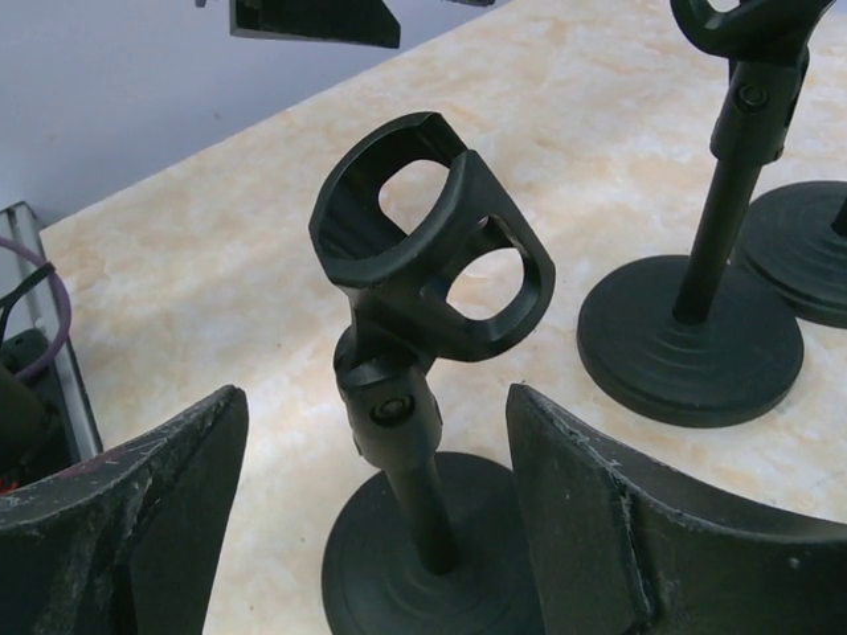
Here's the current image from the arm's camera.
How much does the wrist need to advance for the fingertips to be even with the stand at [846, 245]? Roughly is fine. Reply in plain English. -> 157 mm or so.
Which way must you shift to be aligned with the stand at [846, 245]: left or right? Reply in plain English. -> Right.
